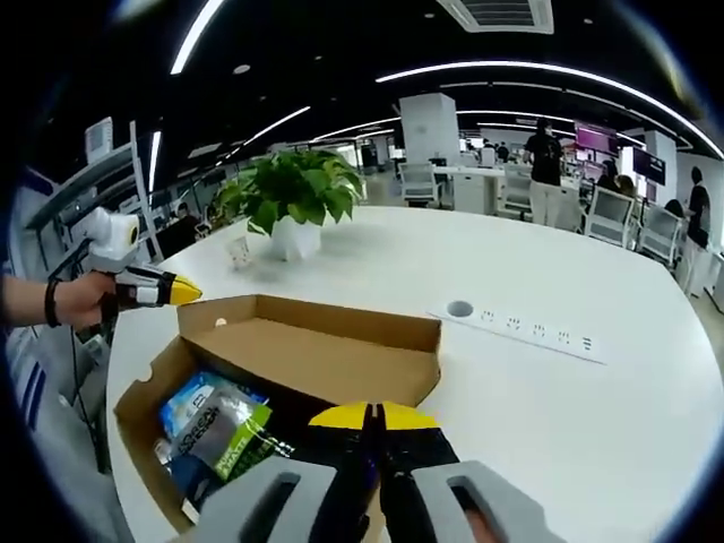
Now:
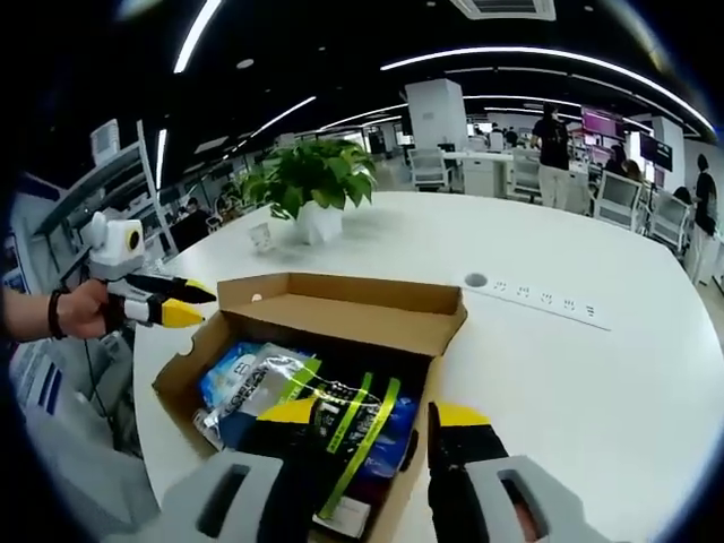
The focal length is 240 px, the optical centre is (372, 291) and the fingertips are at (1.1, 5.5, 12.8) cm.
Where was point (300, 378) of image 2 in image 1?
[249, 427]
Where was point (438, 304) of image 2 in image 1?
[417, 340]
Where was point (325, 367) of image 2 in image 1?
[274, 417]
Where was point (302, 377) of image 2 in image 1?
[251, 426]
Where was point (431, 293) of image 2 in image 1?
[410, 328]
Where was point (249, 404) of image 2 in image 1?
[199, 447]
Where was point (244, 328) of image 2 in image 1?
[205, 357]
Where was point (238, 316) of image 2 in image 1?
[195, 345]
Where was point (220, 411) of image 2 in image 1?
[173, 448]
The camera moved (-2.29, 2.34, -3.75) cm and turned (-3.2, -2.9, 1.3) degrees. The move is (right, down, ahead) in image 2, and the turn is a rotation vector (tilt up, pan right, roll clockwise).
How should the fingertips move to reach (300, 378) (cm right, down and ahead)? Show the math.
Match in image 1: (249, 427)
Lens distortion: too large to triangulate
Depth by eye ≈ 19.7 cm
Right of the camera ≈ -6.4 cm
Down from the camera ≈ 7.8 cm
Offset = (right, down, depth) − fingertips = (-6.4, 7.8, 19.7) − (1.1, 5.5, 12.8) = (-7.5, 2.3, 6.9) cm
Would the fingertips close on that exact spot? no
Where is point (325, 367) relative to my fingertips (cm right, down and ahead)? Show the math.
Match in image 1: (274, 417)
Lens distortion: too large to triangulate
Depth by eye ≈ 20.4 cm
Right of the camera ≈ -4.2 cm
Down from the camera ≈ 6.8 cm
Offset = (right, down, depth) − fingertips = (-4.2, 6.8, 20.4) − (1.1, 5.5, 12.8) = (-5.3, 1.3, 7.6) cm
Would the fingertips close on that exact spot? no
